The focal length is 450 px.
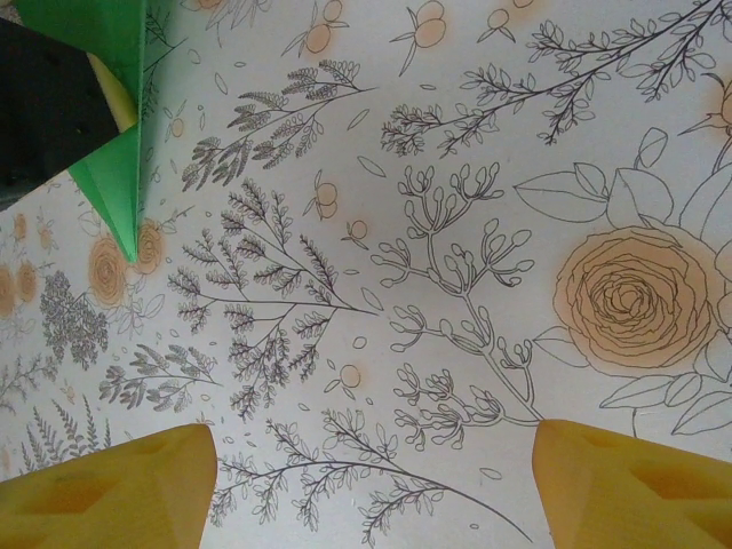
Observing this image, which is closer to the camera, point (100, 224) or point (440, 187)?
point (440, 187)

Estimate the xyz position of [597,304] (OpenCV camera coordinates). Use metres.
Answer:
(0.064, 0.009, 0.124)

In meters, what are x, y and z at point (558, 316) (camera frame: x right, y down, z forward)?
(0.055, 0.012, 0.129)

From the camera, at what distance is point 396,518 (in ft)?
0.53

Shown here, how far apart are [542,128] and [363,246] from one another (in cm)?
7.1

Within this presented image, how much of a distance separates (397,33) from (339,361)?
0.393 feet

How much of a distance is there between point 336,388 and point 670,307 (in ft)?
0.37

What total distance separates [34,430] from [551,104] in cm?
37.8

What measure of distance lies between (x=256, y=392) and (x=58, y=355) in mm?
182

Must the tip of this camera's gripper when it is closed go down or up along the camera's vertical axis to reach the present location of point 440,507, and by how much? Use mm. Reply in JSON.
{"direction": "down", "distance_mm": 44}

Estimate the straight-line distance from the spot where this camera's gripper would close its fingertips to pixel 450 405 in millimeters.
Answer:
61

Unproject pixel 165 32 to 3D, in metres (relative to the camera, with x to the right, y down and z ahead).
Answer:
(-0.102, -0.120, 0.220)

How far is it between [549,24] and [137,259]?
0.22 m

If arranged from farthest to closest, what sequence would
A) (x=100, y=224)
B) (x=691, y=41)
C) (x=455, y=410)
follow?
(x=100, y=224), (x=455, y=410), (x=691, y=41)

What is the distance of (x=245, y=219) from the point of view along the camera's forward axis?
0.20 meters

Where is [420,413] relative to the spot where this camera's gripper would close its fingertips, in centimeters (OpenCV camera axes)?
(1.6, 1.2, 6.0)

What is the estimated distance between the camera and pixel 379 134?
158mm

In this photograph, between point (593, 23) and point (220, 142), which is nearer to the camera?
point (593, 23)

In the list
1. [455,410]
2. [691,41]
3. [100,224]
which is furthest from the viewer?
[100,224]

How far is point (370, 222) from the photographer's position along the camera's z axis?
0.531 ft

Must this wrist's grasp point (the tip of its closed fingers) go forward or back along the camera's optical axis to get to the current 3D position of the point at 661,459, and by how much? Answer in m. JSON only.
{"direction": "back", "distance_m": 0.022}

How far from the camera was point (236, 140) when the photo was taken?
197mm

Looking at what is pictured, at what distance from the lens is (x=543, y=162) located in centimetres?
13.0

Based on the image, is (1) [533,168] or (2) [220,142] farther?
(2) [220,142]

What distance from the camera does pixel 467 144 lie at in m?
0.14

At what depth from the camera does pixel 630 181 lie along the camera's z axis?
119 mm

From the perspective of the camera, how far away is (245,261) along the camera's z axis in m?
0.20
